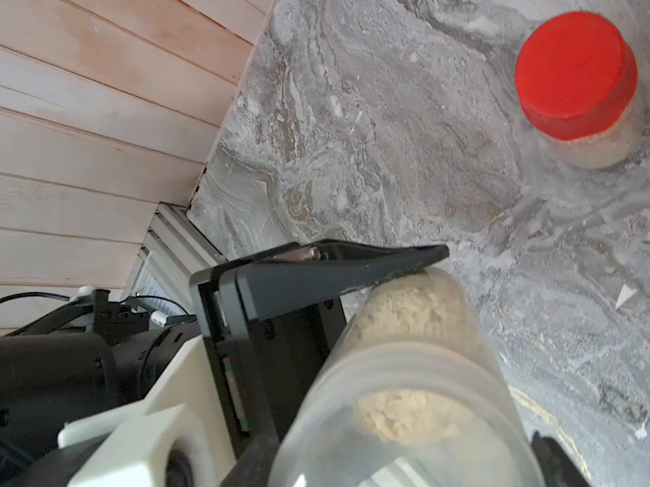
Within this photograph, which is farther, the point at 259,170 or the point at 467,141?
the point at 259,170

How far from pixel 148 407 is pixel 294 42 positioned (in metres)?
0.532

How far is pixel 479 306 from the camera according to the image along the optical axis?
39.7 cm

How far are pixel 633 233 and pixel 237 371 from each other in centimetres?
30.8

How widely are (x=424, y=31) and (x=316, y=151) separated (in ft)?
0.600

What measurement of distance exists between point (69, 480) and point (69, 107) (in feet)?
1.986

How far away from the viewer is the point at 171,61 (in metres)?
0.670

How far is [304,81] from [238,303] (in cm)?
44.4

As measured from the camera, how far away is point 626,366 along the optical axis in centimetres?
31.3

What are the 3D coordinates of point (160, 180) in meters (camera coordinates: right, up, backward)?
(-0.248, 0.096, -0.756)

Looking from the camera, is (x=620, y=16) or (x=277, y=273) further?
(x=620, y=16)

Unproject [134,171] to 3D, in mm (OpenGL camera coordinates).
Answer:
(-273, 104, -724)

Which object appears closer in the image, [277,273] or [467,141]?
[277,273]

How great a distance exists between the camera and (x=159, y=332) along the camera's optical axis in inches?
10.05

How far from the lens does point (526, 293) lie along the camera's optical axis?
36.8 cm

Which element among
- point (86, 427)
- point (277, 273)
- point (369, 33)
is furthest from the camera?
point (369, 33)

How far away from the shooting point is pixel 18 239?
0.684 meters

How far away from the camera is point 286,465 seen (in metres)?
0.084

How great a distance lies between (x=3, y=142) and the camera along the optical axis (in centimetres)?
61.4

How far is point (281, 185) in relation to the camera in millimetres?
586

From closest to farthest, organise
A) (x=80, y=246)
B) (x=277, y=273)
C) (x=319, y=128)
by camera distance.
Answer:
(x=277, y=273) → (x=319, y=128) → (x=80, y=246)

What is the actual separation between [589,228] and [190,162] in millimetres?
619

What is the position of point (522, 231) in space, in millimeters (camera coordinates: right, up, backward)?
(177, 10, -375)
